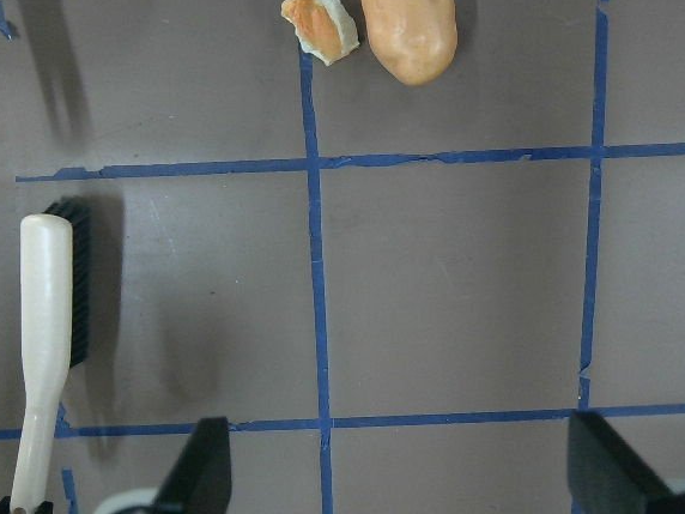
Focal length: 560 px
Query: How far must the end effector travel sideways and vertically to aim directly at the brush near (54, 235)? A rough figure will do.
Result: 0.25 metres left and 0.02 metres up.
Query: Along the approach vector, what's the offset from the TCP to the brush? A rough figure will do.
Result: 0.28 metres.
